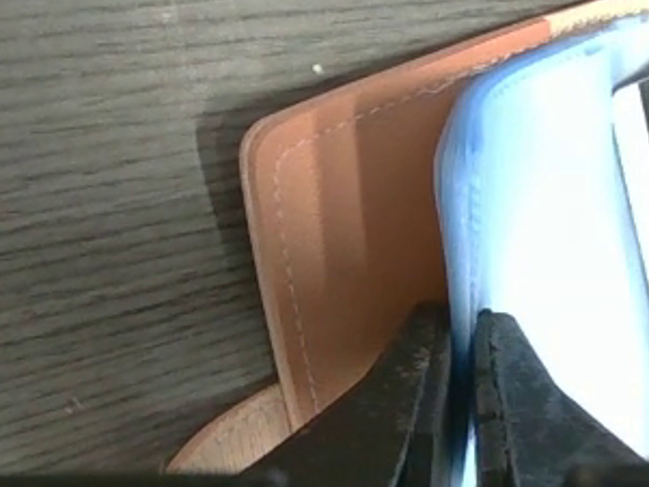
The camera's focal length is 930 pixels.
Operator: From the camera's point of view, is the spot at pixel x=559, y=67 or the spot at pixel x=16, y=141 farther away? Use a full sentence.
Robot: Of the spot at pixel x=16, y=141 and the spot at pixel x=559, y=67, the one sitting further away is the spot at pixel x=559, y=67.
Operator: What's the depth of the spot at pixel x=14, y=89 in this frame? Use a full sentence.
Robot: Seen from the camera, the spot at pixel x=14, y=89 lies at a depth of 112 mm.
Operator: Let me check the distance from the spot at pixel x=389, y=65 to the spot at pixel x=456, y=1. Use a full sentence.
Robot: The segment joining the spot at pixel x=389, y=65 and the spot at pixel x=456, y=1 has a length of 15 mm.
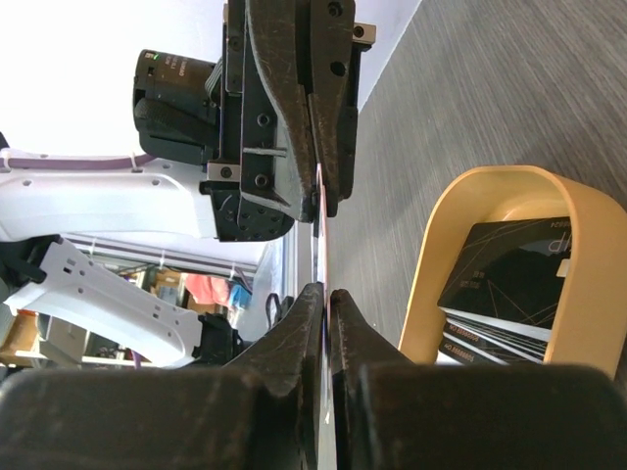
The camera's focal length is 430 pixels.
Operator: From the camera's point of view, is the spot at pixel x=389, y=232 or the spot at pixel x=460, y=35 farther away? Use a full sentence.
Robot: Of the spot at pixel x=460, y=35 and the spot at pixel x=389, y=232, the one sitting further away is the spot at pixel x=389, y=232.
Operator: What's the depth of the spot at pixel x=297, y=356 in this frame? Use a full sentence.
Robot: Seen from the camera, the spot at pixel x=297, y=356 lies at a depth of 83 mm.
Operator: Let me check the distance from the spot at pixel x=297, y=356 to the spot at pixel x=524, y=162. Use a full sentence.
Robot: The segment joining the spot at pixel x=297, y=356 and the spot at pixel x=524, y=162 has a length of 206 mm.
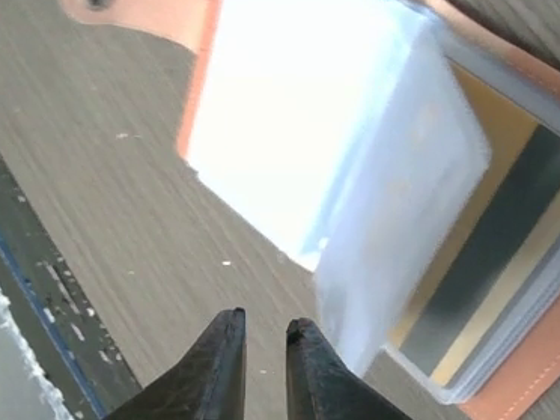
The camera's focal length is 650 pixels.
Operator: From the camera's point of view, is the spot at pixel x=450, y=30 or the spot at pixel x=66, y=407 farther away? Use a full sentence.
Robot: Of the spot at pixel x=66, y=407 and the spot at pixel x=450, y=30, the one sitting further away is the spot at pixel x=66, y=407.
Operator: What's the depth of the spot at pixel x=493, y=65 in this frame? Use a full sentence.
Robot: Seen from the camera, the spot at pixel x=493, y=65 lies at a depth of 158 mm.
Operator: Let me check the distance from the spot at pixel x=514, y=122 to the spot at pixel x=450, y=30. Use a full sentence.
Robot: The segment joining the spot at pixel x=514, y=122 and the spot at pixel x=450, y=30 has a length of 30 mm.
